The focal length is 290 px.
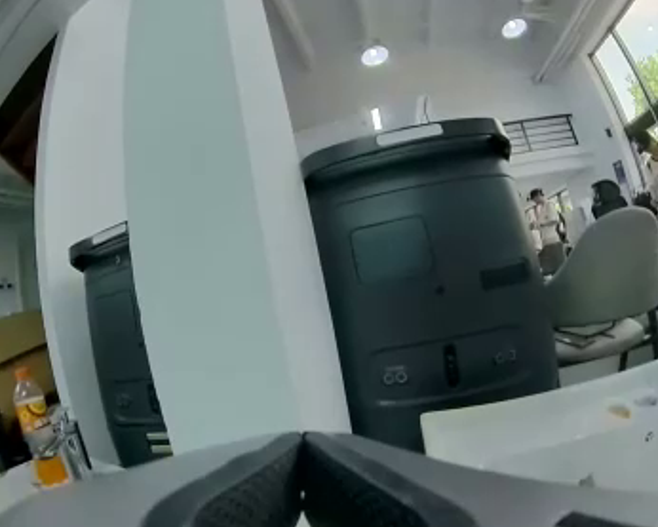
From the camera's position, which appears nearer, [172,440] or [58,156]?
[172,440]

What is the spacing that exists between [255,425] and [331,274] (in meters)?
0.354

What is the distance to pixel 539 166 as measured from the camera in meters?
5.237

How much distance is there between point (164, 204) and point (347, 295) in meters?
0.378

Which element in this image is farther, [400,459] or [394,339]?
[394,339]

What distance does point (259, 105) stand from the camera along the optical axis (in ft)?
1.251

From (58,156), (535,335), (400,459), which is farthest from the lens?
(58,156)

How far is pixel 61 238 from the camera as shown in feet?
2.610

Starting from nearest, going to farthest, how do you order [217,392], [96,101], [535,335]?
[217,392] < [535,335] < [96,101]

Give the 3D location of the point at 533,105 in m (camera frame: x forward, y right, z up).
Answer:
(5.179, 4.358, 3.409)

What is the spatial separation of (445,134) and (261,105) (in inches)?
13.47

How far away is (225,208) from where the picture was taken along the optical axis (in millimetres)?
312

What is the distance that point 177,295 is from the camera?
1.054ft

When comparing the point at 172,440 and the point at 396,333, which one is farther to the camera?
the point at 396,333

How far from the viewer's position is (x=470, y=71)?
5211 mm

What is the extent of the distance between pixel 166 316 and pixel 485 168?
0.651m

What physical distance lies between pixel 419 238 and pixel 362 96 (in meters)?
6.228

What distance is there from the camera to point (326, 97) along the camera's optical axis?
227.39 inches

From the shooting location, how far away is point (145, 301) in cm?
33.3

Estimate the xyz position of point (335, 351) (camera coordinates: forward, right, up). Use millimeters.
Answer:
(493, 13, -155)

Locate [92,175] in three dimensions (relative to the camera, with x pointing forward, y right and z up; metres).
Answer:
(0.932, -0.947, 0.384)

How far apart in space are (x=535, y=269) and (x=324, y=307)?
45.7cm

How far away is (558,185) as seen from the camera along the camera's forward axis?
5575 mm
